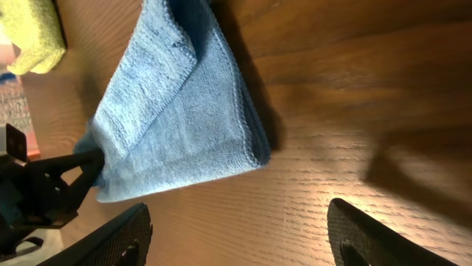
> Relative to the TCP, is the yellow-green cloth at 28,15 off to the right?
no
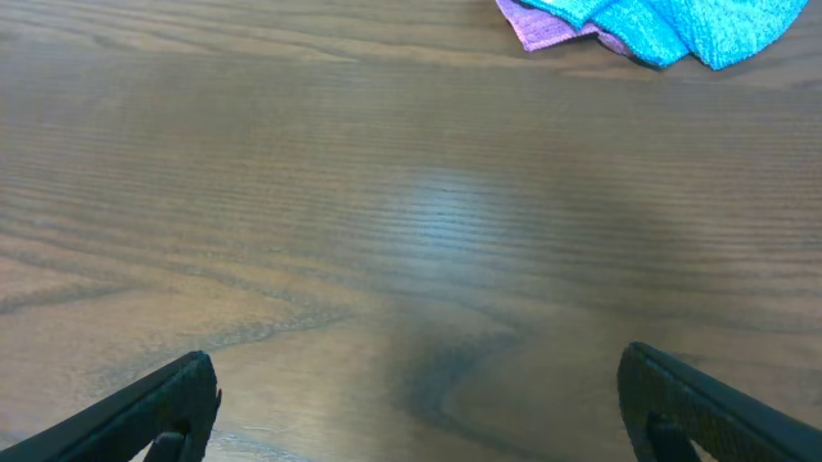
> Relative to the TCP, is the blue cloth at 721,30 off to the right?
yes
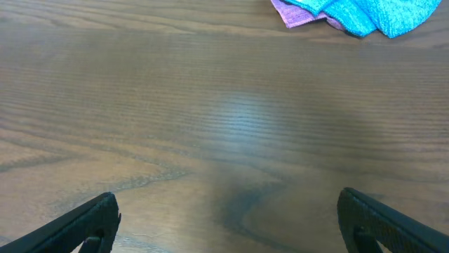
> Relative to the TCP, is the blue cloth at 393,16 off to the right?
yes
